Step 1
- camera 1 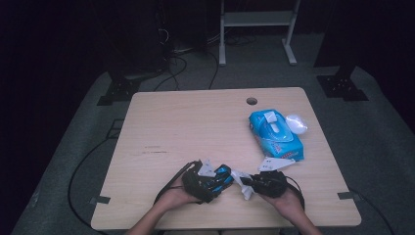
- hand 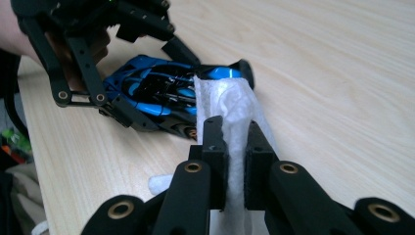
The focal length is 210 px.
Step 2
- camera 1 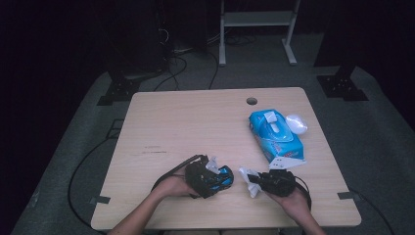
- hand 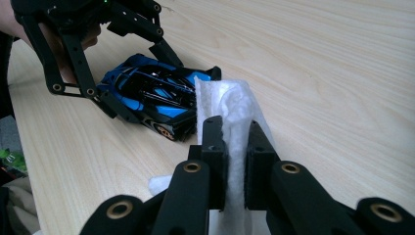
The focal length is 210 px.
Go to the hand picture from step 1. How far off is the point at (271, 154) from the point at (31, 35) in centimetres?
16.1 cm.
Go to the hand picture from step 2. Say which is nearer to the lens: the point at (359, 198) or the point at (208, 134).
The point at (208, 134).
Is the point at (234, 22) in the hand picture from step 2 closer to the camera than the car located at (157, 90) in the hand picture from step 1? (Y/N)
N.
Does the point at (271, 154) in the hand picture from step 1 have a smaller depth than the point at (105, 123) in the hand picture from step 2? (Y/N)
Y.
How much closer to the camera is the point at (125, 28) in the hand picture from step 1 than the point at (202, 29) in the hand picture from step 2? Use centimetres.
11.2 cm.
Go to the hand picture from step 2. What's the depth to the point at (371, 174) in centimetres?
13.9 cm.
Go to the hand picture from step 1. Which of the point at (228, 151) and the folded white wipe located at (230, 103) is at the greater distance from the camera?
The folded white wipe located at (230, 103).
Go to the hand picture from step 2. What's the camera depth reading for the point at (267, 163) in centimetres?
7.3 cm.
